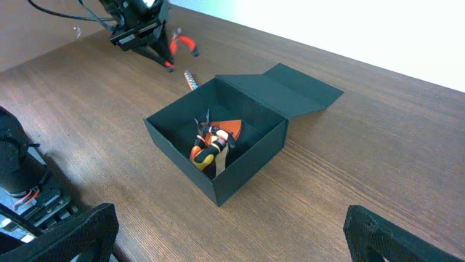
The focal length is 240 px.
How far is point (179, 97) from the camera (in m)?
0.614
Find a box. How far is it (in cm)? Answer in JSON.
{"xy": [265, 98], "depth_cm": 47.7}
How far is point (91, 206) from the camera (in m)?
0.418
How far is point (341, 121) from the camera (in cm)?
52.2
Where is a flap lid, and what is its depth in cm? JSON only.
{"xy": [296, 94], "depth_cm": 57.3}
